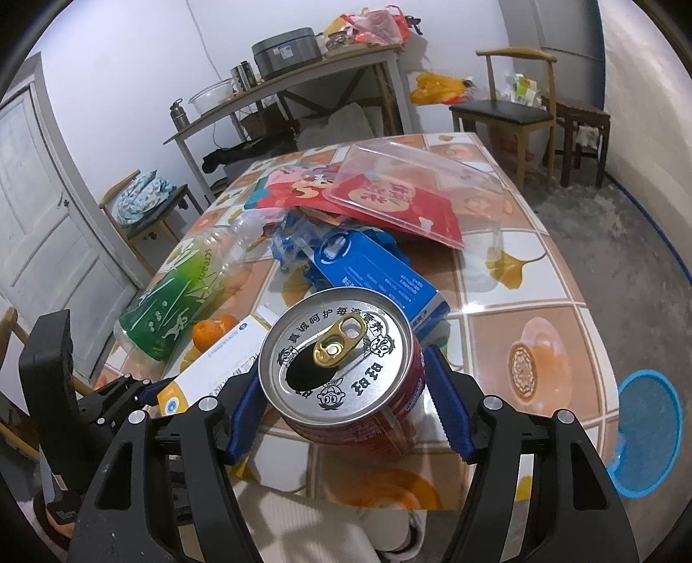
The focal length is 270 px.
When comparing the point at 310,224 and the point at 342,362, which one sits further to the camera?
the point at 310,224

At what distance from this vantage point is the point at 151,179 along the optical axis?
120.2cm

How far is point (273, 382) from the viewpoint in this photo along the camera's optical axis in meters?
0.094

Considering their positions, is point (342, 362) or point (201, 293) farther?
point (201, 293)

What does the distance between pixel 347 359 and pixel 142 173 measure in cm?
189.9

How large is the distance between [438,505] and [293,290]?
8.93 inches

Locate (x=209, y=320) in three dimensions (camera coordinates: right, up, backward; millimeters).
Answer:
(-133, -32, -218)

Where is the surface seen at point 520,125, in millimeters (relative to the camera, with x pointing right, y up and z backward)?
(588, 566, -679)

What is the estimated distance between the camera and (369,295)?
0.111m

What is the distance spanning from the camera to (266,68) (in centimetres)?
76.7

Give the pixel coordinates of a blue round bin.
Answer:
(648, 429)

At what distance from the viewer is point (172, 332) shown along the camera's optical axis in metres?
0.239

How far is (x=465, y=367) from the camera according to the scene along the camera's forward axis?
16.1 cm

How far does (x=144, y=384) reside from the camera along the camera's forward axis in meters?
0.161

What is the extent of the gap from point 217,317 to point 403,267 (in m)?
0.211

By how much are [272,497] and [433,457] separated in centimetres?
11.7

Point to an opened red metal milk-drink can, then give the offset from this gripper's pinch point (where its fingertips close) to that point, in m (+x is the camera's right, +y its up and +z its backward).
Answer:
[341,364], offset (-0.006, 0.008, 0.033)

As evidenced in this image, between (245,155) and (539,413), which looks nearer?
(539,413)

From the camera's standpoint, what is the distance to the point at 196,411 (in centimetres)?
6.7
